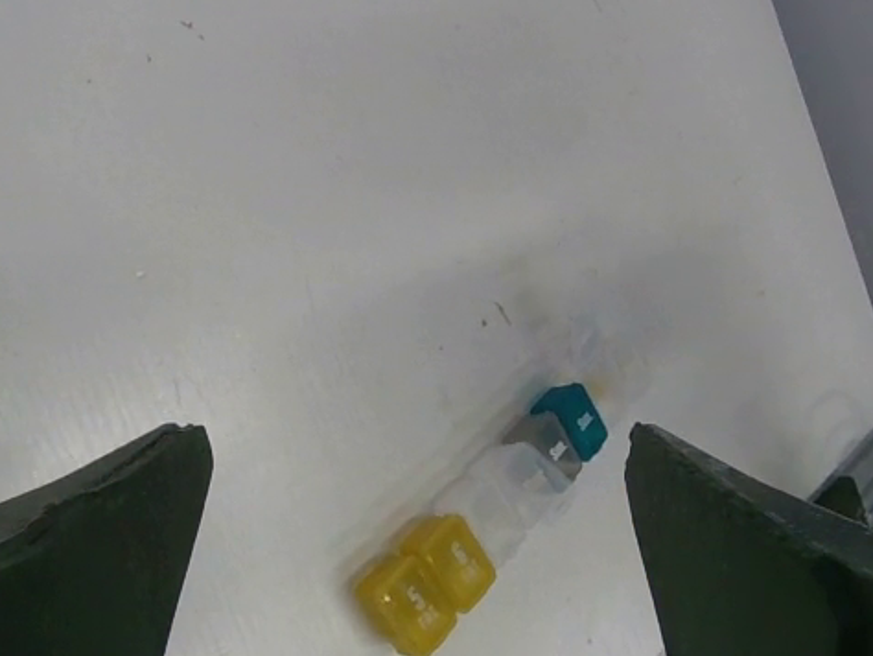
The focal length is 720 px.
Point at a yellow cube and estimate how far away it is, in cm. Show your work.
Pixel: (441, 540)
Edge pixels: (419, 521), (486, 590)
Size in the image = sqrt((486 - 419)**2 + (590 - 521)**2) = 96 px
Real size ~ 4.4 cm
Depth = focal length * real size / size in the image = 720 * 4.4 / 96 = 33.0 cm
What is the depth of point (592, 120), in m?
0.491
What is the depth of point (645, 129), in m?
0.526
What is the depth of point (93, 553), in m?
0.099
